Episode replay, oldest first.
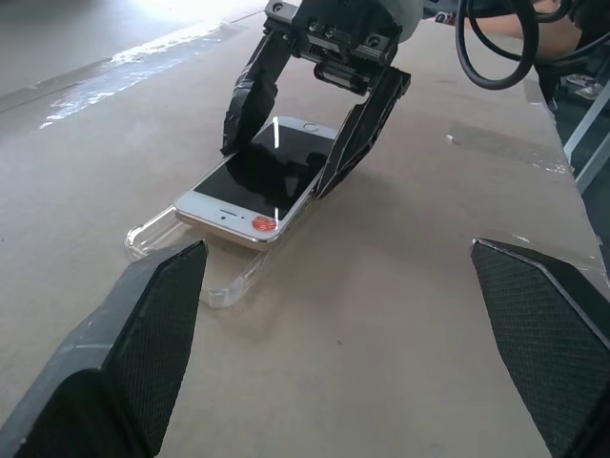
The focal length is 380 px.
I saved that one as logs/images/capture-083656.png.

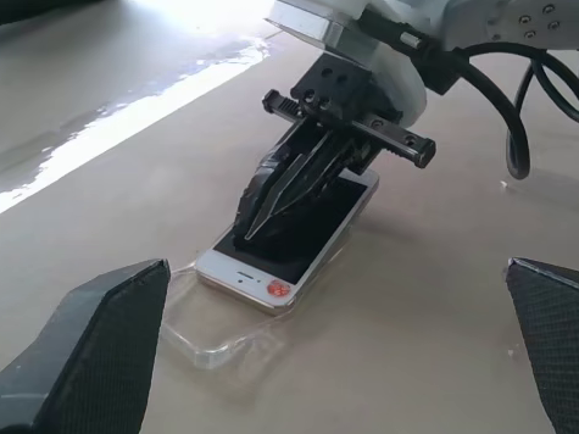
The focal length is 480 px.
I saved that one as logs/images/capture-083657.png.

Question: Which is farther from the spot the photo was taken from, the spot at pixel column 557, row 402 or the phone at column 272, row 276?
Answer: The phone at column 272, row 276 is more distant.

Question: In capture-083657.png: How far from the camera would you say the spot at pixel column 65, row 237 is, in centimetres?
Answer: Roughly 28.3 cm.

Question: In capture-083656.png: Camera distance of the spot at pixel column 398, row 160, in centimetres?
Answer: Looks like 26.5 cm.

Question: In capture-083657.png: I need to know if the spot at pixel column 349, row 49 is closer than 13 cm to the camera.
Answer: Nope.

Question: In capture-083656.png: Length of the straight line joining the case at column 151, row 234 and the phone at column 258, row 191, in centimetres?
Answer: Roughly 5.9 cm in a straight line.

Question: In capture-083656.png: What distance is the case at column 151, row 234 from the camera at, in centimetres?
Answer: The camera is 18.9 cm from the case at column 151, row 234.

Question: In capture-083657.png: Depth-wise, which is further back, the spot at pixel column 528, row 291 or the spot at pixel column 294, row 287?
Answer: The spot at pixel column 294, row 287 is further.

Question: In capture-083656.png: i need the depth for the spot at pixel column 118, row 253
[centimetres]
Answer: 17.7 cm or so.

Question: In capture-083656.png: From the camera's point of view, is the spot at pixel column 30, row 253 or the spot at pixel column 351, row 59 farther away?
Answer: The spot at pixel column 351, row 59 is farther.

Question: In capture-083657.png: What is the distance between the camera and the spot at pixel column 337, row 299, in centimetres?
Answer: Depth: 24.8 cm.

